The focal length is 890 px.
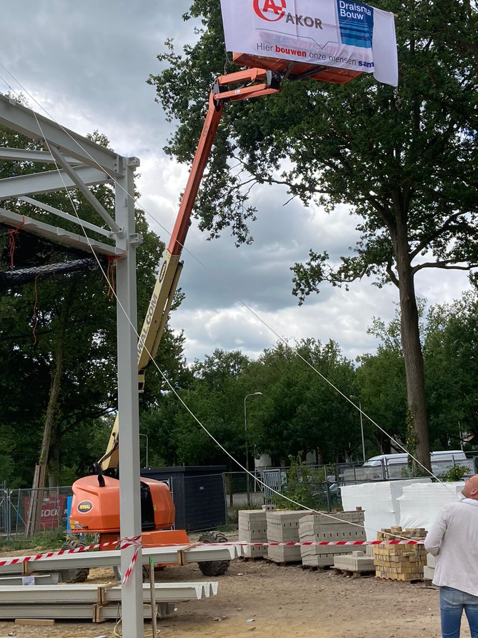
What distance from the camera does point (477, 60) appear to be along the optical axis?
61.6ft

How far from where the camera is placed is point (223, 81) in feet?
52.2

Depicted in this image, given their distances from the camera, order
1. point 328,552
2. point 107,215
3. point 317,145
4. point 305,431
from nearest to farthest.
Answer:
point 107,215
point 328,552
point 317,145
point 305,431

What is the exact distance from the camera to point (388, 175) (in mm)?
26638

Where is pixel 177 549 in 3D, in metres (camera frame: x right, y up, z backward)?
(-1.01, -3.71, -14.86)

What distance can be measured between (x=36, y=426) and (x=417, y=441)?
2713 centimetres

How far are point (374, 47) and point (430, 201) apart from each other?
12.5 meters

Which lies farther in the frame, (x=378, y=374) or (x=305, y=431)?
(x=378, y=374)

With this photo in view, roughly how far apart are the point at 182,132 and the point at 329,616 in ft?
66.6

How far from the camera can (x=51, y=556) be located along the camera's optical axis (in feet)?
44.2

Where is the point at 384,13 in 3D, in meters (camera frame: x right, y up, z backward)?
(2.68, 5.61, -15.97)

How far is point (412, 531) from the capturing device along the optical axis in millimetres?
17632

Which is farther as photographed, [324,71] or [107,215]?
[324,71]

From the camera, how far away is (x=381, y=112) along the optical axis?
25247mm

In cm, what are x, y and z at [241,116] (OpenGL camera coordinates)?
(7, 670, -2900)

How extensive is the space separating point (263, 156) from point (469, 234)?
7207 millimetres

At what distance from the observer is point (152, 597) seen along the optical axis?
11.0 meters

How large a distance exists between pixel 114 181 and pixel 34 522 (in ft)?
73.2

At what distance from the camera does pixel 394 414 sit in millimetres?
59621

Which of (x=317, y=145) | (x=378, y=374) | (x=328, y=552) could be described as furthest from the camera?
(x=378, y=374)

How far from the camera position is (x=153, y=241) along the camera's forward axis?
3732cm

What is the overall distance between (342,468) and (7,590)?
23.0m

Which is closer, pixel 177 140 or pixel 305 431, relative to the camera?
pixel 177 140
